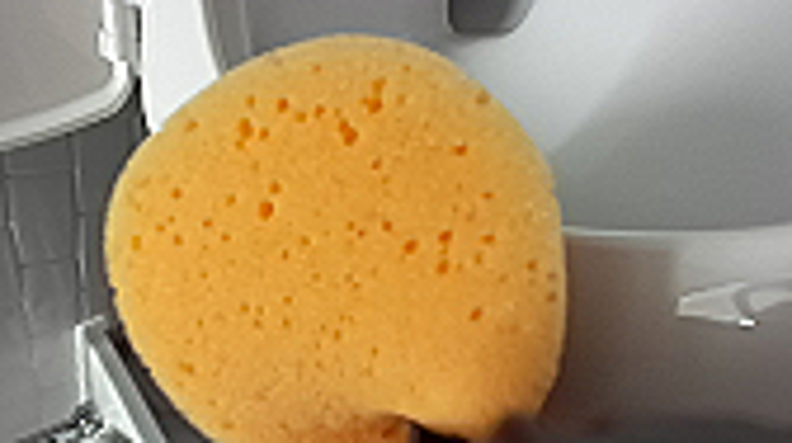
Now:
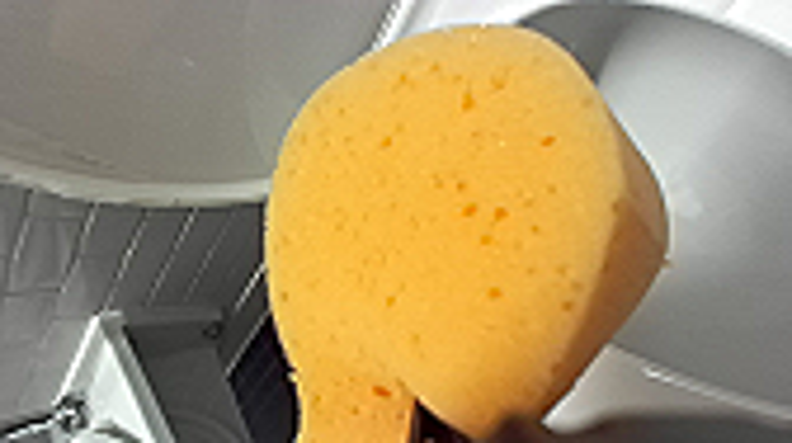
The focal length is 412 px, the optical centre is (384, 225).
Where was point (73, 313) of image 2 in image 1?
[50, 326]
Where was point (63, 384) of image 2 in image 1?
[77, 392]
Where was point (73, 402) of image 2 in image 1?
[89, 412]
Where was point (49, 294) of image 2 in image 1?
[12, 311]
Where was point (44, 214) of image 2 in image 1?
out of view
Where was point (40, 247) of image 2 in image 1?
out of view
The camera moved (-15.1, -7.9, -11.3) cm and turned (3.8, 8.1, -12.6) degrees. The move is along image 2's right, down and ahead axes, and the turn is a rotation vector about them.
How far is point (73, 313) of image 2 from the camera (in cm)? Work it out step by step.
Same point in image 1: (50, 326)
Lens distortion: small
With the camera's turn undone = (50, 326) rotated by (-3.8, -8.1, 12.6) degrees = (-86, 277)
Disparity in x = -86 - 73 = -159 px
Pixels from centre = -86 - 384 = -470 px
Depth = (focal length * move right - pixels from centre * move ahead) / disparity = (412 * (-15.1) - (-470) * (-11.3)) / (-159) = (-6221.2 - 5311) / (-159) = -11532.2 / (-159) = 72.5 cm
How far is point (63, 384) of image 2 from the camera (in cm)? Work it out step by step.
Same point in image 1: (77, 392)
Lens distortion: small
With the camera's turn undone = (77, 392) rotated by (-3.8, -8.1, 12.6) degrees = (-74, 359)
Disparity in x = -74 - 63 = -137 px
Pixels from centre = -74 - 384 = -458 px
Depth = (focal length * move right - pixels from centre * move ahead) / disparity = (412 * (-15.1) - (-458) * (-11.3)) / (-137) = (-6221.2 - 5175.4) / (-137) = -11396.6 / (-137) = 83.2 cm
